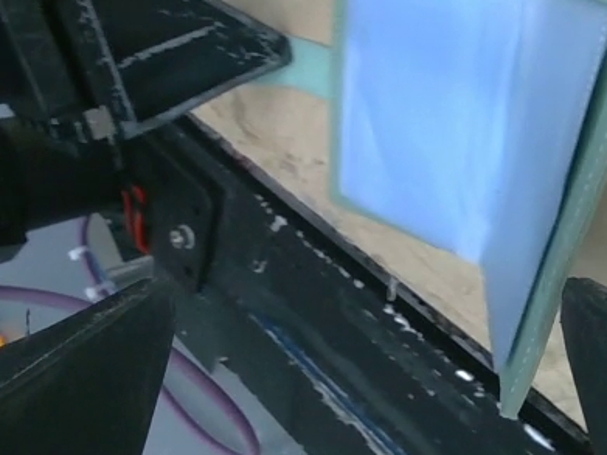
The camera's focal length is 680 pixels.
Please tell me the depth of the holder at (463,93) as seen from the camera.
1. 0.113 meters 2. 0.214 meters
2. 0.214 meters
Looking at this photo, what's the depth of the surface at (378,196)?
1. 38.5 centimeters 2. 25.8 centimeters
2. 25.8 centimeters
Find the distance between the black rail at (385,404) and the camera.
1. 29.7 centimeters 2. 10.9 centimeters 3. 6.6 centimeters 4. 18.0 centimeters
1. 29.7 centimeters
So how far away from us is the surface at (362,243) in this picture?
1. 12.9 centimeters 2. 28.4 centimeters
2. 28.4 centimeters
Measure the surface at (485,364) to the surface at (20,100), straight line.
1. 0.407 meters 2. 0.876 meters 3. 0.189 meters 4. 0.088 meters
3. 0.189 meters
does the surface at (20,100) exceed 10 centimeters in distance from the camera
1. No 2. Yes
2. Yes
